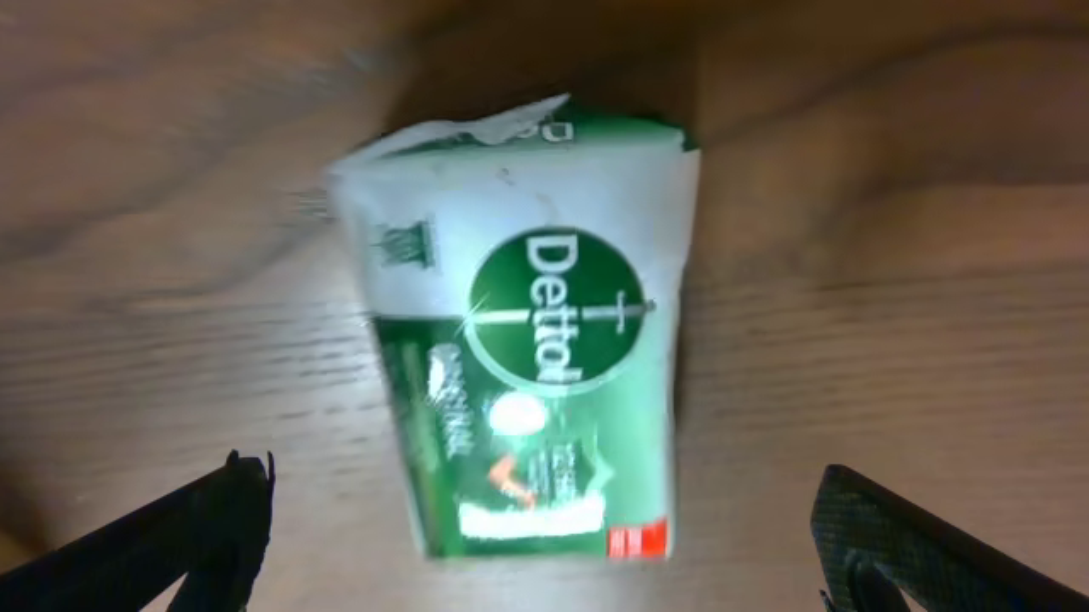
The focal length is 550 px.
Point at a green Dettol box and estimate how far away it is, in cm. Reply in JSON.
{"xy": [516, 211], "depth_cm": 7.9}
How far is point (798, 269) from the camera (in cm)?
10.9
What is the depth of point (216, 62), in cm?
9.9
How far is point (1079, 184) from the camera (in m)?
0.10
